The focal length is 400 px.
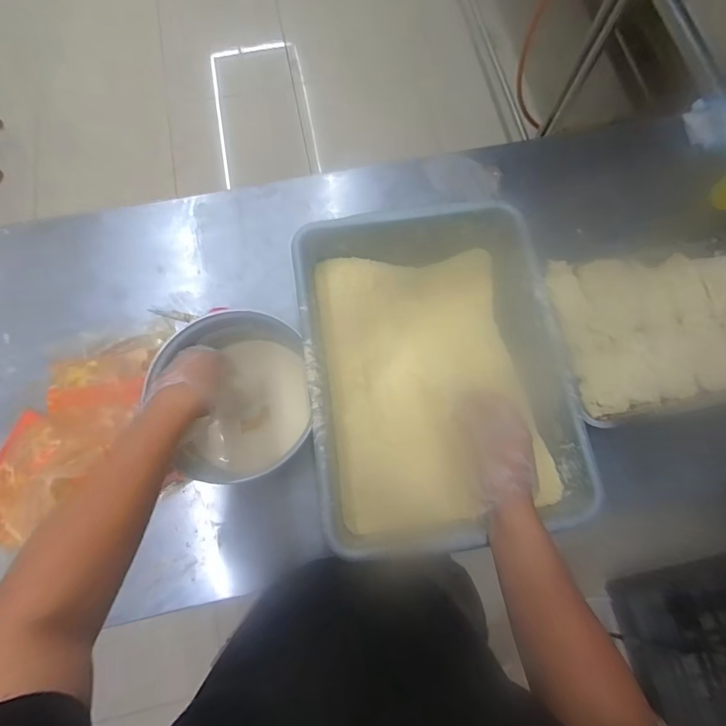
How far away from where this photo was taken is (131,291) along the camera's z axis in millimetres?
710

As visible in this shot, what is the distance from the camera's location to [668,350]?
665 millimetres

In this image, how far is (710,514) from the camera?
1.30 metres

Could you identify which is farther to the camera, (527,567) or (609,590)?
(609,590)

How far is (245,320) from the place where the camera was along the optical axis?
558mm

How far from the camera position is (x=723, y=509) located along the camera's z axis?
4.193 ft

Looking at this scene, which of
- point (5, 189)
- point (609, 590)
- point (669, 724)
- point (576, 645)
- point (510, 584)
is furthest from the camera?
point (5, 189)

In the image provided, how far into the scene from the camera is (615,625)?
131.0 cm

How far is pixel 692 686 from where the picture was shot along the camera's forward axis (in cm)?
115.2

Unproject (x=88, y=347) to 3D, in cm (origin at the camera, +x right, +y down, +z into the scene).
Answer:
(-46.8, -2.6, 67.5)

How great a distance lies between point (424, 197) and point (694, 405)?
60.9 centimetres

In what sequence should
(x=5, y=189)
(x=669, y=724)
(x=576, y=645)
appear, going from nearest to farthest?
(x=576, y=645) < (x=669, y=724) < (x=5, y=189)

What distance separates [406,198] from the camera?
2.707ft

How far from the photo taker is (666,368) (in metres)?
0.66

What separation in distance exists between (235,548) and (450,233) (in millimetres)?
598

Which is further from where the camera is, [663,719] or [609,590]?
[609,590]

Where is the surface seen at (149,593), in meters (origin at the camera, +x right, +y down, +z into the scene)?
(-0.303, 0.328, 0.563)

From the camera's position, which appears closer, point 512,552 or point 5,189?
point 512,552

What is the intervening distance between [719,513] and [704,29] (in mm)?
1355

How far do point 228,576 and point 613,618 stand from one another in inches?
53.51

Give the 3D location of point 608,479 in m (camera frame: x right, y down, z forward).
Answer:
(0.908, 0.431, 1.462)

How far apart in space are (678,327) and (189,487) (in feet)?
2.82

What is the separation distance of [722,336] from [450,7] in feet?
7.16
